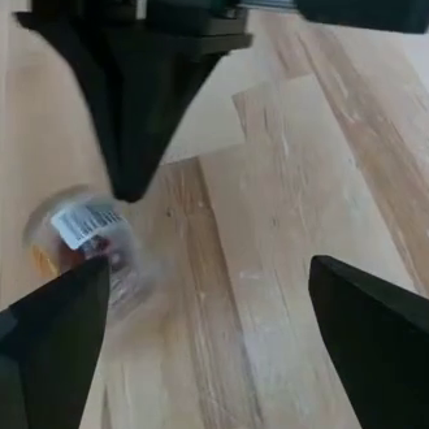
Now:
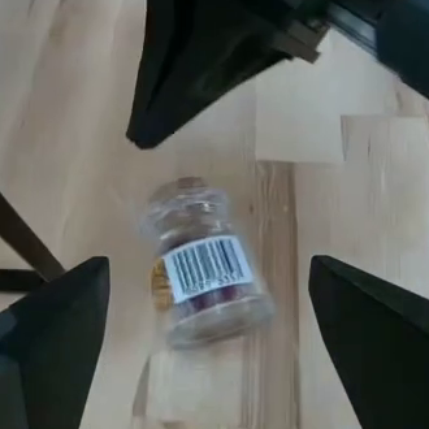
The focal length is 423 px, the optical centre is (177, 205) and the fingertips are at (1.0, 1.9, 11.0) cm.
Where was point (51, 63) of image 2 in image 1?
out of view
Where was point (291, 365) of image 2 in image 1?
[240, 355]
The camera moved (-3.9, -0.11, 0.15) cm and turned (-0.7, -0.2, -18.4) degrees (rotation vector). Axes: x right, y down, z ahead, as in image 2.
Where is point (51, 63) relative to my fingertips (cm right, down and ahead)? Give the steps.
Same point in image 1: out of view, so can't triangulate
Depth by eye ~ 25.5 cm
Right of the camera = (x - centre x) * depth / focal length = (51 - 177) * 25.5 / 423 = -7.6 cm
Down from the camera = (y - centre y) * depth / focal length = (63 - 205) * 25.5 / 423 = -8.6 cm
From the fingertips = (right, down, depth) - fingertips = (-7.6, -8.6, 25.5) - (1.0, 1.9, 11.0) = (-8.6, -10.5, 14.5) cm
Is that point where the fingertips would close? no
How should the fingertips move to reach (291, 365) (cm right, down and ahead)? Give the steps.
Same point in image 1: (240, 355)
Lens distortion: small
Without the rotation = (240, 355) rotated by (0.7, 0.2, 18.4) degrees = (192, 362)
Shift in x = 192 - 291 = -99 px
Pixels from centre = 192 - 177 = 15 px
Depth = (focal length * move right - pixels from centre * move ahead) / shift = (423 * (-3.9) - 15 * 0.15) / (-99) = (-1649.7 - 2.25) / (-99) = -1651.95 / (-99) = 16.7 cm
Right of the camera = (x - centre x) * depth / focal length = (291 - 177) * 16.7 / 423 = 4.5 cm
Down from the camera = (y - centre y) * depth / focal length = (365 - 205) * 16.7 / 423 = 6.3 cm
From the fingertips = (right, down, depth) - fingertips = (4.5, 6.3, 16.7) - (1.0, 1.9, 11.0) = (3.5, 4.4, 5.7) cm
Is that point where the fingertips would close? no
